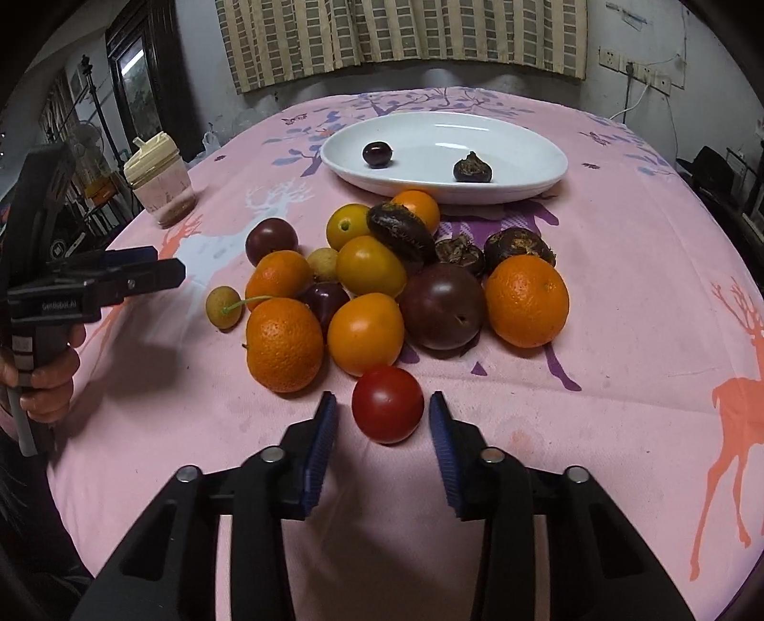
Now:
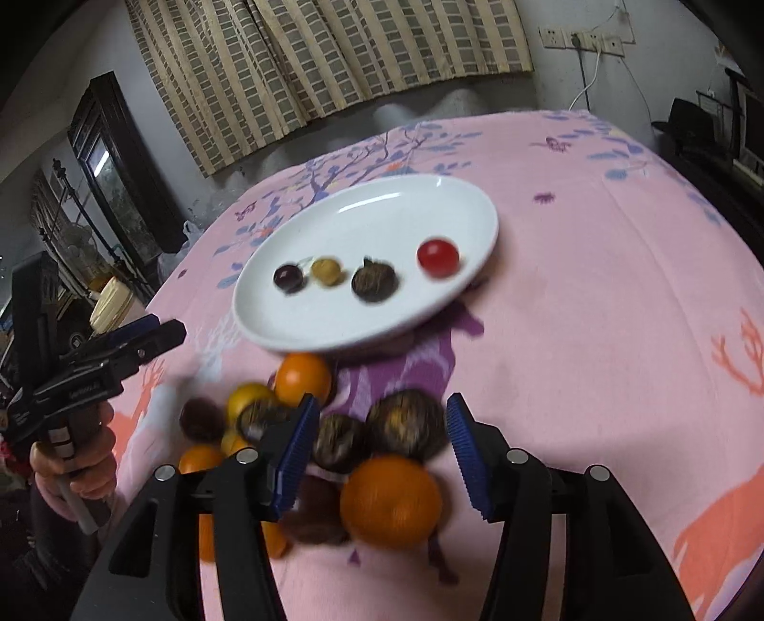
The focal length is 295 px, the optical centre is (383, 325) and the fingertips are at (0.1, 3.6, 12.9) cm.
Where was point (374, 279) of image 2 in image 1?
[479, 167]
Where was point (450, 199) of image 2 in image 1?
[528, 142]
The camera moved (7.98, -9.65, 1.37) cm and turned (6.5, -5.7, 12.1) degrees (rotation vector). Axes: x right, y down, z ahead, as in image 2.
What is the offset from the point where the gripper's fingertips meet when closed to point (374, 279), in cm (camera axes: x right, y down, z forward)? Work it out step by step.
Same point in image 1: (479, 167)
Lens distortion: too large to triangulate
Depth ~ 21.7 cm
Right of the camera = (x - centre x) * depth / focal length = (374 - 383) * 21.7 / 295 = -0.7 cm
Down from the camera = (y - centre y) * depth / focal length = (279 - 325) * 21.7 / 295 = -3.4 cm
From the fingertips = (right, down, depth) - fingertips = (-0.7, -3.4, 21.7) - (0.1, 3.6, 12.9) = (-0.8, -7.0, 8.8) cm
Is that point where the fingertips would close? no
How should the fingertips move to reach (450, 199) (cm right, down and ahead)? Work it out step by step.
Same point in image 1: (528, 142)
Lens distortion: too large to triangulate
Depth ~ 27.5 cm
Right of the camera ~ 6.7 cm
Down from the camera ~ -12.8 cm
From the fingertips = (right, down, depth) - fingertips = (6.7, -12.8, 27.5) - (0.1, 3.6, 12.9) = (6.6, -16.4, 14.6) cm
Is that point where the fingertips would close? no
